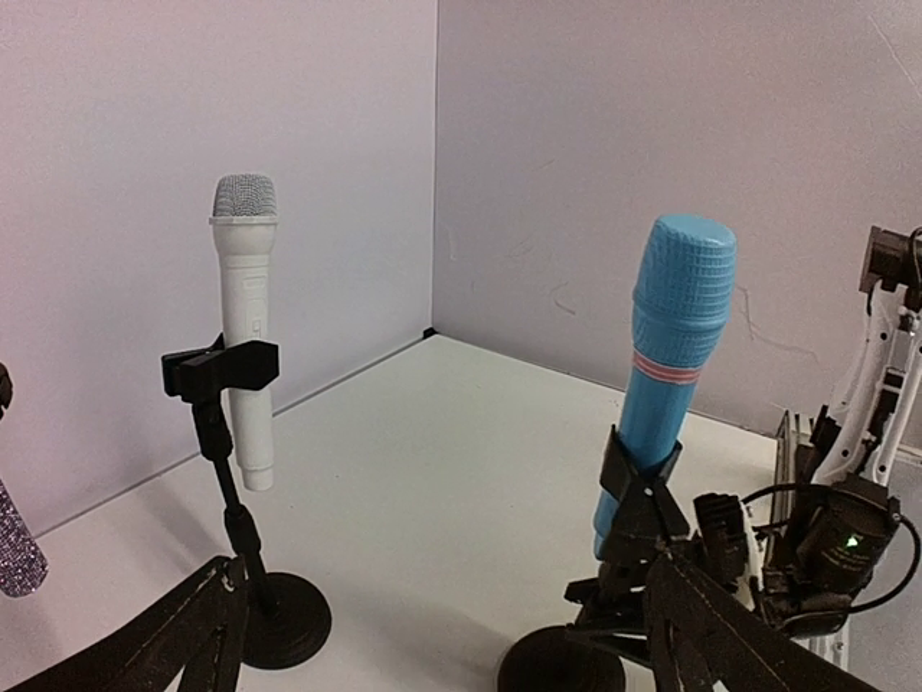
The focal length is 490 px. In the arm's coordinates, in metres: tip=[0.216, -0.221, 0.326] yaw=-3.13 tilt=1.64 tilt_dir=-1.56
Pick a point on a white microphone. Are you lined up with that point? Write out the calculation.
White microphone: at (245, 219)
Going straight down, the gripper lands: below the picture
Error right in the picture ≈ -0.131 m
Error up in the picture ≈ 0.232 m
Picture right, in the arm's axes = (cos(yaw), sin(yaw)) = (cos(-3.13), sin(-3.13)) = (-1.000, -0.012)
Picture up, in the arm's axes = (-sin(yaw), cos(yaw)) = (0.012, -1.000)
Move = error right × picture right + error up × picture up = -0.131 × (-1.000, -0.012) + 0.232 × (0.012, -1.000) = (0.134, -0.230) m
Goal = tip + move = (0.216, -0.221) + (0.134, -0.230) = (0.350, -0.451) m
Length of the move = √(0.134² + (-0.230)²) = 0.266 m
Lined up (within 0.02 m)? 0.266 ≥ 0.02, so no
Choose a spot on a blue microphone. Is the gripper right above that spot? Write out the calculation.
Blue microphone: at (683, 291)
Going straight down, the gripper lands: below the picture
Error right in the picture ≈ 0.096 m
Error up in the picture ≈ 0.113 m
Picture right, in the arm's axes = (cos(yaw), sin(yaw)) = (cos(-3.13), sin(-3.13)) = (-1.000, -0.012)
Picture up, in the arm's axes = (-sin(yaw), cos(yaw)) = (0.012, -1.000)
Move = error right × picture right + error up × picture up = 0.096 × (-1.000, -0.012) + 0.113 × (0.012, -1.000) = (-0.095, -0.114) m
Goal = tip + move = (0.216, -0.221) + (-0.095, -0.114) = (0.121, -0.335) m
Length of the move = √((-0.095)² + (-0.114)²) = 0.148 m
Lined up (within 0.02 m)? 0.148 ≥ 0.02, so no
